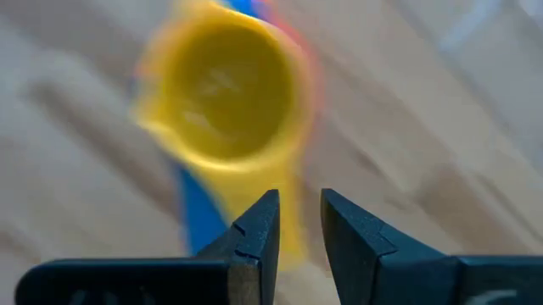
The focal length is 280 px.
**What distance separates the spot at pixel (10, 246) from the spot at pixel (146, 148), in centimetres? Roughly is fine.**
Around 13 centimetres.

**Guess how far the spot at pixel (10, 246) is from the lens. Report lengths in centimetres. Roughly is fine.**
Around 20 centimetres.

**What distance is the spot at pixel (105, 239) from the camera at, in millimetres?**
Around 205 millimetres.

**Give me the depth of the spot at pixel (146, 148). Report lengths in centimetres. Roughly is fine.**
Around 20 centimetres.

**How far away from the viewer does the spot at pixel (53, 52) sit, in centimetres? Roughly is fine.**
Around 18 centimetres.

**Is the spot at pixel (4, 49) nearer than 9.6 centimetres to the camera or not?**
Nope.

